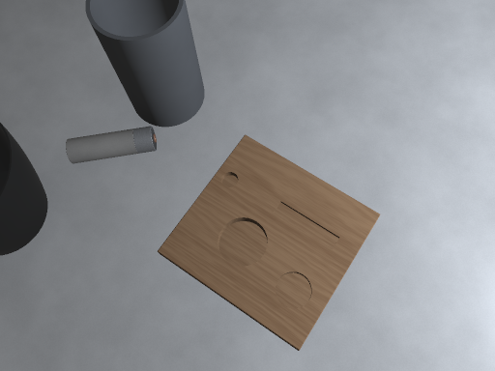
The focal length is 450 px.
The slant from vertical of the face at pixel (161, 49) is 0°.
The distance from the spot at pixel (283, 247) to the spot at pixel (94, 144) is 17.3 centimetres.
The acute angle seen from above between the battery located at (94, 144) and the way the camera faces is 86°.
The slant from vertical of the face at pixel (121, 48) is 0°.
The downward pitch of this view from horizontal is 69°.
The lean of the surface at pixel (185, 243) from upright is 90°.
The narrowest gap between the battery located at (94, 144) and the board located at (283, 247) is 5.5 centimetres.
